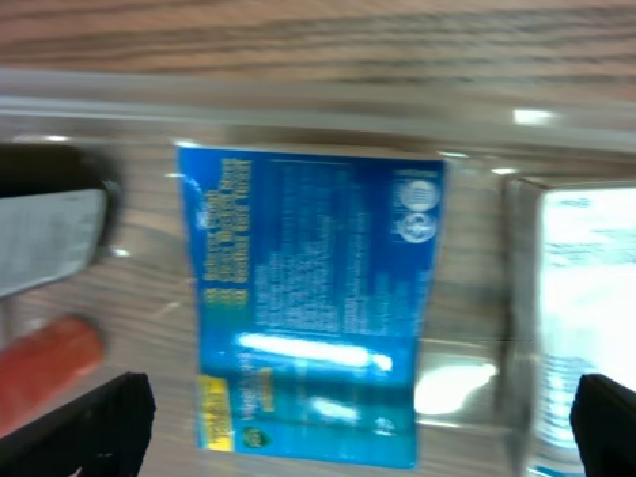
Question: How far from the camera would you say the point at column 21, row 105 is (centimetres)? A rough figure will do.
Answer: Roughly 19 centimetres.

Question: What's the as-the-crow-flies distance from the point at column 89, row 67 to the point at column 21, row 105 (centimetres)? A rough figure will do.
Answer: Roughly 3 centimetres.

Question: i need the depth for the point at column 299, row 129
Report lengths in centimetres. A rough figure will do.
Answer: Roughly 17 centimetres.

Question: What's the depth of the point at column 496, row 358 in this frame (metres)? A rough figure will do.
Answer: Roughly 0.17 metres.

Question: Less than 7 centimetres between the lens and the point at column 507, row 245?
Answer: No.

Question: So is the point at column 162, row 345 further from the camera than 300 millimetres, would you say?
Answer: No.

